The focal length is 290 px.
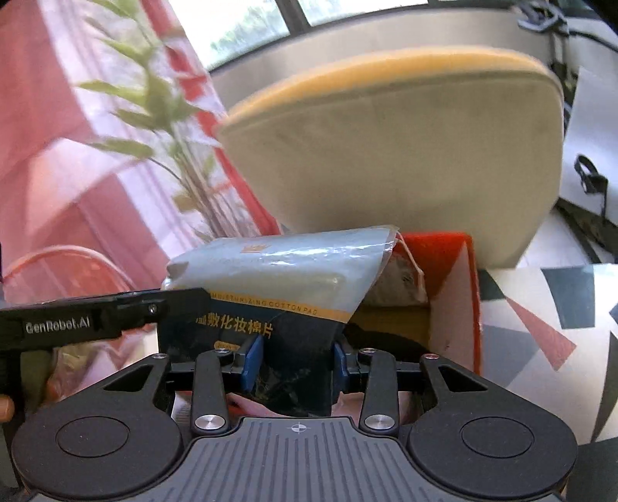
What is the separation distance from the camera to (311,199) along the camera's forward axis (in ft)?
1.156

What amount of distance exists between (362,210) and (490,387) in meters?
0.297

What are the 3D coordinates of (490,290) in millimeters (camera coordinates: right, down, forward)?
(285, 30, 351)

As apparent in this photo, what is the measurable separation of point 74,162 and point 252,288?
1.699 feet

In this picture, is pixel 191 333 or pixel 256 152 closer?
pixel 191 333

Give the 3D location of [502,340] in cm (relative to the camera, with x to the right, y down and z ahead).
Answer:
(26.3, 8.9, 29.0)

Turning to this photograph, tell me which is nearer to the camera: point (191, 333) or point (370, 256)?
point (370, 256)

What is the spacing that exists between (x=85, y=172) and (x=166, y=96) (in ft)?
0.942

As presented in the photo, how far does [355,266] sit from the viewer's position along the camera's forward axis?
139 millimetres

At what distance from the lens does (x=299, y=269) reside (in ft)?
0.470

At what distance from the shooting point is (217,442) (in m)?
0.050

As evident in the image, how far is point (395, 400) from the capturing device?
6.5cm

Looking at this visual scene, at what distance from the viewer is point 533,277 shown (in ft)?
1.080

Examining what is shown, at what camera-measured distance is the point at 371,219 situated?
0.347m

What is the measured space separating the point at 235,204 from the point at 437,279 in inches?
24.37

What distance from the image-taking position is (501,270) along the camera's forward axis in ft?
1.210

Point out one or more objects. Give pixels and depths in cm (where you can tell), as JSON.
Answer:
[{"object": "red box", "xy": [456, 309], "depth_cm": 25.3}, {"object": "tall plant", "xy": [155, 116], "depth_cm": 54.6}, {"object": "table", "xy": [560, 309]}]

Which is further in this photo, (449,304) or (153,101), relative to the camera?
(153,101)
